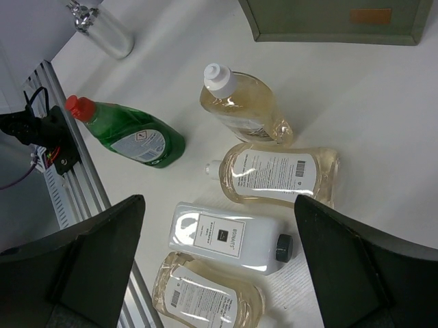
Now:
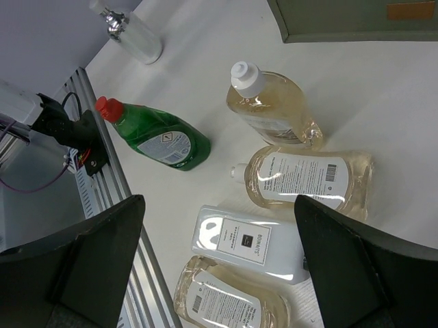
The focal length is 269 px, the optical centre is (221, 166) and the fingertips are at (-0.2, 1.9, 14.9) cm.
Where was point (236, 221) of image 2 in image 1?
[212, 217]
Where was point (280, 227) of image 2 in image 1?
[254, 222]
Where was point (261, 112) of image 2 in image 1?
[234, 111]
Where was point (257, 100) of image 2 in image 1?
[230, 101]
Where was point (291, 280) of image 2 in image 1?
[265, 271]
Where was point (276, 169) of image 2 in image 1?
[249, 165]
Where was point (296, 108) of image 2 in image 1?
[267, 108]
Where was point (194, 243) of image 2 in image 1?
[170, 239]
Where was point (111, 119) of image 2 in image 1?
[83, 119]
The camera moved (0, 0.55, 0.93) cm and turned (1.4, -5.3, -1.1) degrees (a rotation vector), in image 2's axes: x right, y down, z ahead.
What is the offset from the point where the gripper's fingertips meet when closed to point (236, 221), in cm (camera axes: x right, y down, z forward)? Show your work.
Same point in image 1: (212, 217)
Lens distortion: small
Corrected for the turn = (212, 217) rotated by (-1.4, 5.3, 1.1) degrees = (236, 224)
Shift in y = 224 - 221 = 3 px, too small to triangulate
Estimated depth ≈ 37.3 cm
Right of the camera = (x - centre x) × depth / focal length = (236 - 221) × 37.3 / 269 = 2.1 cm
Down from the camera = (y - centre y) × depth / focal length = (221 - 166) × 37.3 / 269 = 7.6 cm
From the fingertips = (right, down, depth) - fingertips = (2.1, 7.6, 37.3) - (-0.2, 1.9, 14.9) = (2.3, 5.7, 22.4) cm
Would the fingertips close on that exact spot? no
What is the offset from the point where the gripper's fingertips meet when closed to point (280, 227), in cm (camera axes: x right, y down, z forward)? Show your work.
Same point in image 1: (254, 222)
Lens distortion: small
Corrected for the turn = (254, 222) rotated by (-1.4, 5.3, 1.1) degrees = (279, 231)
Shift in y = 231 - 227 = 4 px, too small to triangulate
Estimated depth ≈ 34.1 cm
Right of the camera = (x - centre x) × depth / focal length = (280 - 221) × 34.1 / 269 = 7.5 cm
Down from the camera = (y - centre y) × depth / focal length = (227 - 166) × 34.1 / 269 = 7.7 cm
From the fingertips = (right, down, depth) - fingertips = (7.5, 7.7, 34.1) - (-0.2, 1.9, 14.9) = (7.7, 5.8, 19.2) cm
Would the fingertips close on that exact spot? no
